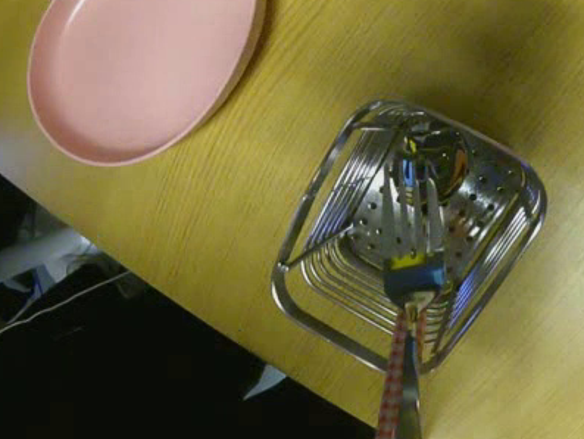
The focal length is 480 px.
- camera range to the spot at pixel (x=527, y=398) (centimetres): 25.2
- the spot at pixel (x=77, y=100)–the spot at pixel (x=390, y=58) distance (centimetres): 22.9
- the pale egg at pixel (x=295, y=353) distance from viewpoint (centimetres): No pale egg visible.
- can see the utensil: Yep.
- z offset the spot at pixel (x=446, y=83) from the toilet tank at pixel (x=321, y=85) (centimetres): No toilet tank visible.
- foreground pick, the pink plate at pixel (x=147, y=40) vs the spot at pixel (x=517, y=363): spot at pixel (x=517, y=363)
